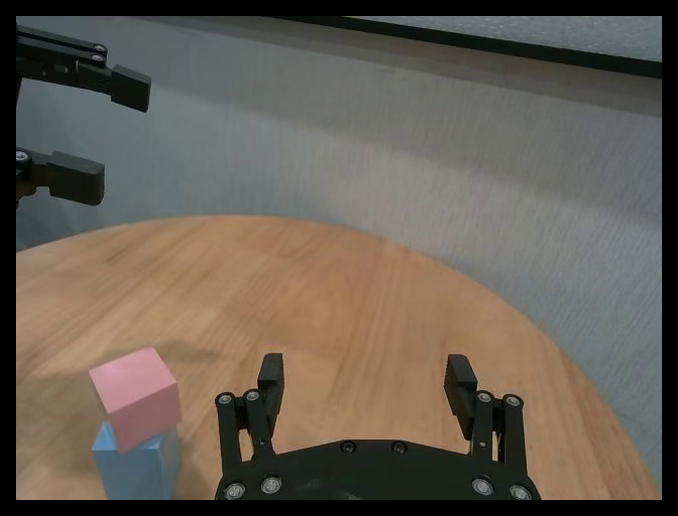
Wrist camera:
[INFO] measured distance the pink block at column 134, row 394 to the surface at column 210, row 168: 21 in
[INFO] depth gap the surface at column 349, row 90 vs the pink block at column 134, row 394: 12 in
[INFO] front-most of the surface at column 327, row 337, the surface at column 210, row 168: the surface at column 327, row 337
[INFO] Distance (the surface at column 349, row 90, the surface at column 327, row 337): 12 in
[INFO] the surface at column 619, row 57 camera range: 13 in
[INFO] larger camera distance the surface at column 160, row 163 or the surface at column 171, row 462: the surface at column 160, row 163
